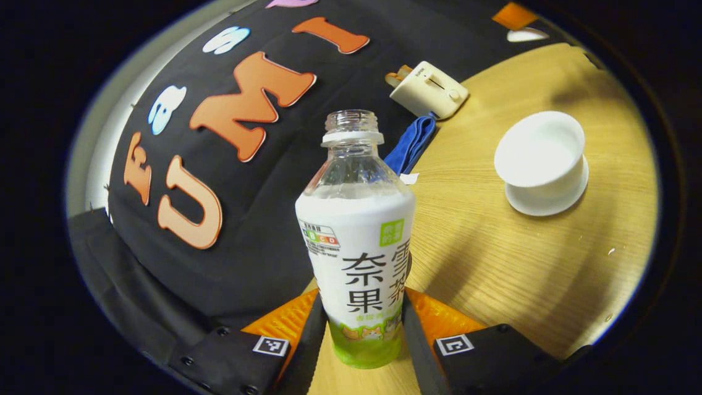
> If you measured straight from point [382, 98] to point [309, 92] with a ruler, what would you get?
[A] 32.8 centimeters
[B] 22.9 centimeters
B
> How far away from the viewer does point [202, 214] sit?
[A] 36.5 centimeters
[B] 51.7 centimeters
B
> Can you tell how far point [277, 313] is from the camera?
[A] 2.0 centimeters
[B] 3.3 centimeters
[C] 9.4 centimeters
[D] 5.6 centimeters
C
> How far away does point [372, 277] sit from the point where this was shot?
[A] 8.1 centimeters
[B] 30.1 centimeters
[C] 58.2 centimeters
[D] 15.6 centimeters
A
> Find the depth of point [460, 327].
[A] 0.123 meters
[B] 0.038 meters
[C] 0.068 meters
C
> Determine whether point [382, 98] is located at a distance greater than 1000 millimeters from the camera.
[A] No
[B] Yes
A
